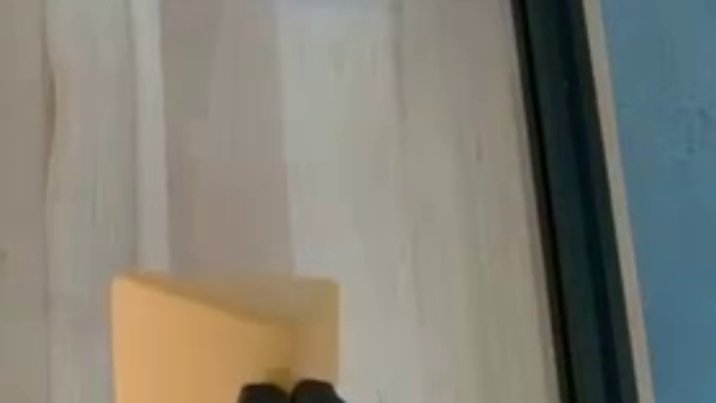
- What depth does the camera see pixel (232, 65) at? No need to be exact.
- About 34 centimeters
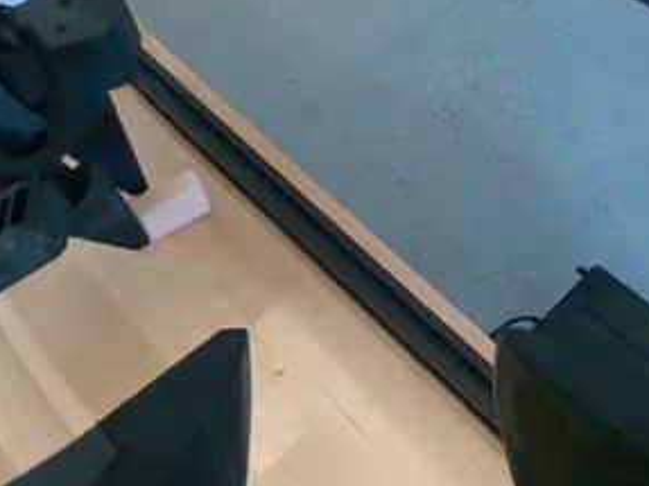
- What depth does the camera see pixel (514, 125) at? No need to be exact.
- About 145 centimeters
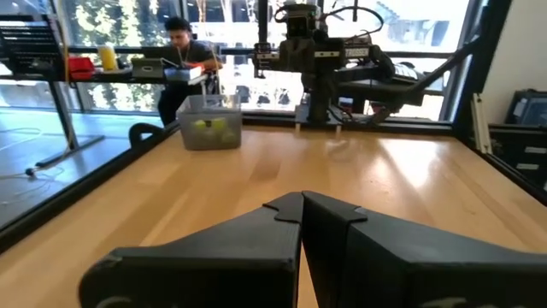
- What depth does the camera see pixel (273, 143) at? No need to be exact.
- About 63 centimeters
